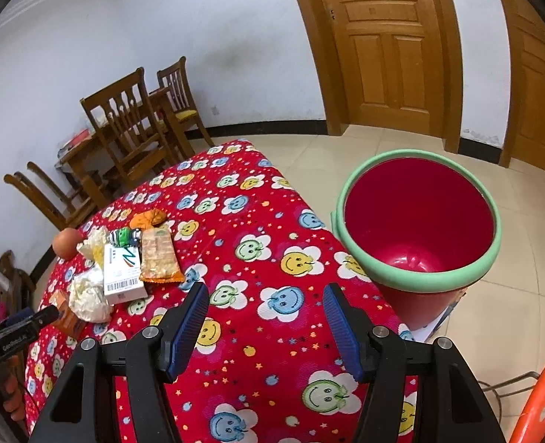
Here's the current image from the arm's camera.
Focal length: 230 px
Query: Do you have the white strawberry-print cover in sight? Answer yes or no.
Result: No
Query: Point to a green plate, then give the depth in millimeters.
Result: This photo doesn't show any green plate.
Query: what depth is the point at (106, 168) at
In millimeters, please. No need to be exact.
Result: Roughly 1818 millimeters from the viewpoint.
Query: Would you say the point at (324, 152) is behind the glossy plastic bin, depth-wise, from the camera's view? Answer yes or no.
Result: Yes
Query: the depth at the point at (118, 266)? In millimeters, please. No need to be exact.
Result: The camera is 221 millimeters from the point at (118, 266).
